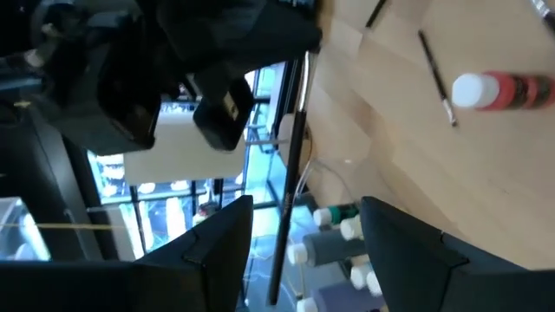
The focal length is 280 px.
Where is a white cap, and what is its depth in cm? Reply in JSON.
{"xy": [474, 86], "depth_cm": 21.8}
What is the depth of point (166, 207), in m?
3.991
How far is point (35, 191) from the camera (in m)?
3.077
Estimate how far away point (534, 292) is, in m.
0.041
